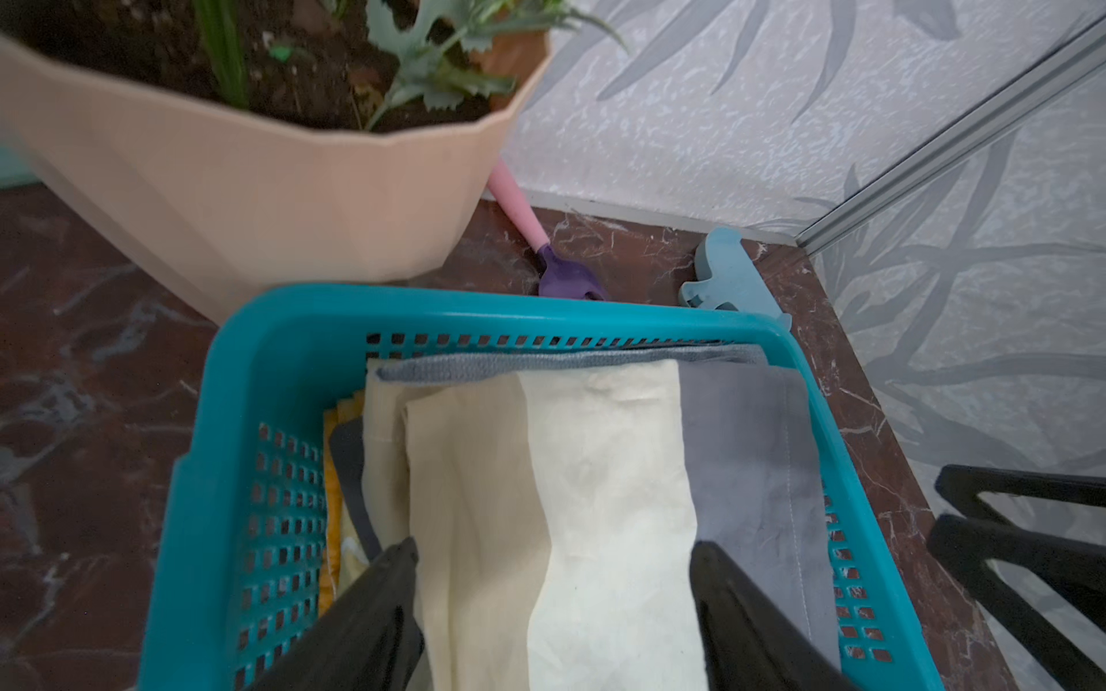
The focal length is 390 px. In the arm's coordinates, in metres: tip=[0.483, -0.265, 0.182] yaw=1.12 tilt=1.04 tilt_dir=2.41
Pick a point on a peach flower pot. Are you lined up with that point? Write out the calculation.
Peach flower pot: pixel (268, 198)
Where the gripper would land if lowered vertically: (428, 566)
Gap right in the picture ≈ -0.087 m
Gap up in the picture ≈ 0.087 m
Picture right, in the arm's axes = (cos(yaw), sin(yaw)) = (cos(1.12), sin(1.12)) = (0.436, 0.900)
Picture up, in the arm's axes = (-sin(yaw), cos(yaw)) = (-0.900, 0.436)
Move = gap right × picture right + gap up × picture up = -0.087 × (0.436, 0.900) + 0.087 × (-0.900, 0.436) = (-0.116, -0.040) m
Target = tip + move = (0.483, -0.265) + (-0.116, -0.040) = (0.367, -0.305) m
Length of the move = √((-0.116)² + (-0.040)²) = 0.123 m
Lined up (within 0.02 m)? 0.123 ≥ 0.02, so no
